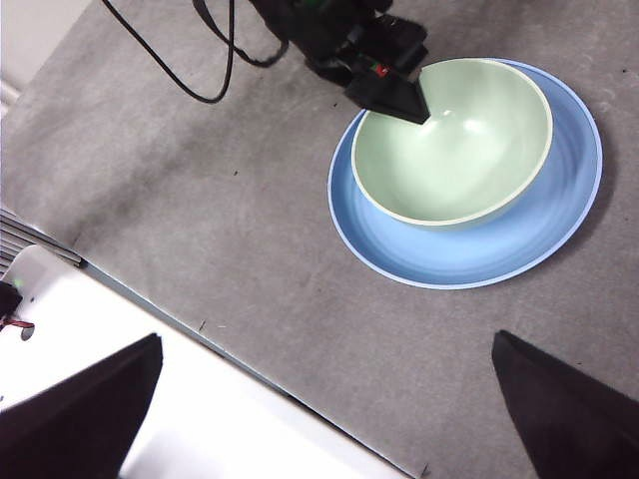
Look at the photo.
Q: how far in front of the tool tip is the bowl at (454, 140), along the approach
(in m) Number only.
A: 0.276
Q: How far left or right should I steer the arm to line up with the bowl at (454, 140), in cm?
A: 10.6 right
